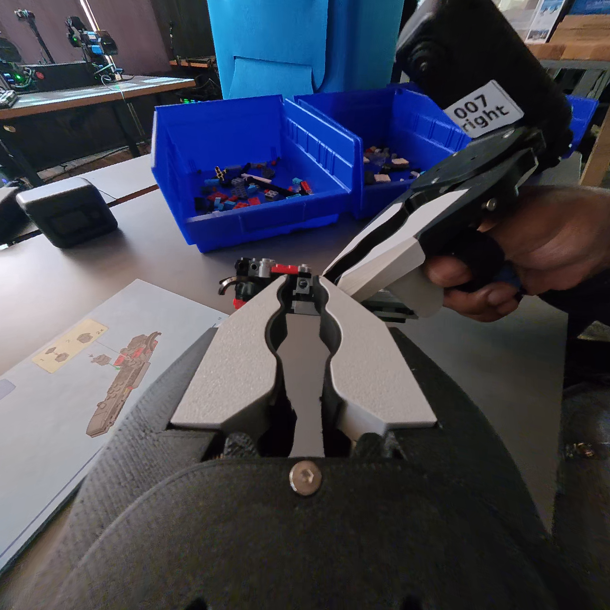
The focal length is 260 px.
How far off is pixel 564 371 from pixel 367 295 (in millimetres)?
205

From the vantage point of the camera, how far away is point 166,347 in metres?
0.22

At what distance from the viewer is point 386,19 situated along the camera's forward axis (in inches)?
19.84

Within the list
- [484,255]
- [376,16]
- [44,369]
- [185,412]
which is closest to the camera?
[185,412]

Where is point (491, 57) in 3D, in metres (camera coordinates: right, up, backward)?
(0.097, 0.129, -0.134)

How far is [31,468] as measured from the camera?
0.16 meters

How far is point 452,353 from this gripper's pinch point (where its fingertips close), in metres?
0.15

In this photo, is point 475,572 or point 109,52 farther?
point 109,52

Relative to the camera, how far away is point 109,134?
115.89 inches

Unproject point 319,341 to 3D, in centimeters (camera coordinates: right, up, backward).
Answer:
(1.3, -3.3, -22.7)

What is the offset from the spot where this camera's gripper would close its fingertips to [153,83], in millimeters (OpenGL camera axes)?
(-1021, 1483, -1577)

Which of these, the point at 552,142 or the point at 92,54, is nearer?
the point at 552,142

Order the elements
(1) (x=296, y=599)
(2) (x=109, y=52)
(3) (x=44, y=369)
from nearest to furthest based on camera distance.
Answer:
(1) (x=296, y=599)
(3) (x=44, y=369)
(2) (x=109, y=52)

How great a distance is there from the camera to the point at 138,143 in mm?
3249

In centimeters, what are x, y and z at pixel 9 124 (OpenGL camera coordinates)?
(-146.5, 89.6, -126.9)

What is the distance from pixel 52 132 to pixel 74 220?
3.07 m

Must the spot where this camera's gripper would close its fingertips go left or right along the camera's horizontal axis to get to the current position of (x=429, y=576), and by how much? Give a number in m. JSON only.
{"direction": "right", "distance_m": 0.019}

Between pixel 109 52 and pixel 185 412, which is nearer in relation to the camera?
pixel 185 412

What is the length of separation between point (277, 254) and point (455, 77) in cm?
21.7

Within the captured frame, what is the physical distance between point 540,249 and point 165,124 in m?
0.53

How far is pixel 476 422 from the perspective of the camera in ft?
0.21

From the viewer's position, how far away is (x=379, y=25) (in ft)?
1.60

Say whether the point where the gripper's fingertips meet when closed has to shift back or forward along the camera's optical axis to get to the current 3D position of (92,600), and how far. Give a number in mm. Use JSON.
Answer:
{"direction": "back", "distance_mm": 115}

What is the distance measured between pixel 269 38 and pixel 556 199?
568 millimetres

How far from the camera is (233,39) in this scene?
501 mm

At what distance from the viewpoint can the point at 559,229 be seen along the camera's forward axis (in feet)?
0.47
